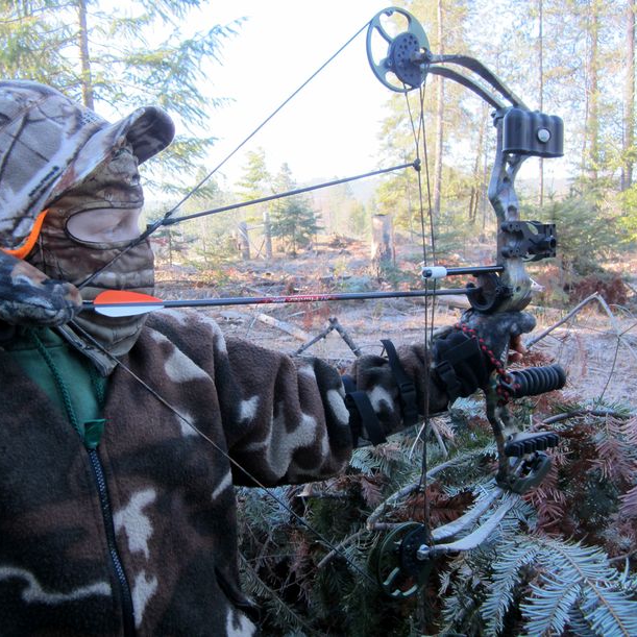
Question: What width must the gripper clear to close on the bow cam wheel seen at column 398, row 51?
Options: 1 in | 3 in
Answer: 3 in

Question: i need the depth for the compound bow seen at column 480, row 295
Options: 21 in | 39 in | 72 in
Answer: 39 in

